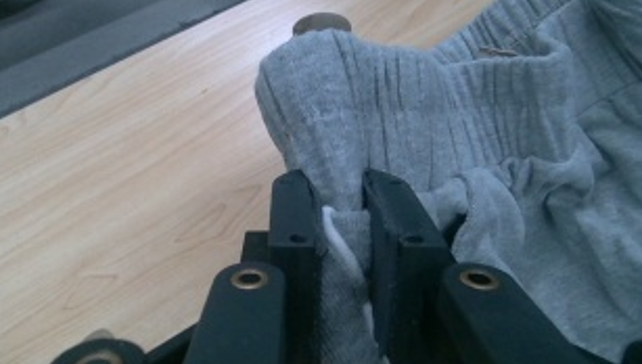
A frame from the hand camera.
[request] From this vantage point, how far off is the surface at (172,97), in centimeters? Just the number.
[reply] 33.9
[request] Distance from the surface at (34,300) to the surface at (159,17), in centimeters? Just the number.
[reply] 143.0
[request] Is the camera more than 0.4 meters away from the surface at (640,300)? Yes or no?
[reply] No.
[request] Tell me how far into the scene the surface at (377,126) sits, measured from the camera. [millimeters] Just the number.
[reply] 146
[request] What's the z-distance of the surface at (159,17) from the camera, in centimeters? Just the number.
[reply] 147.6
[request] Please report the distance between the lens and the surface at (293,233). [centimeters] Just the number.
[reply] 8.3
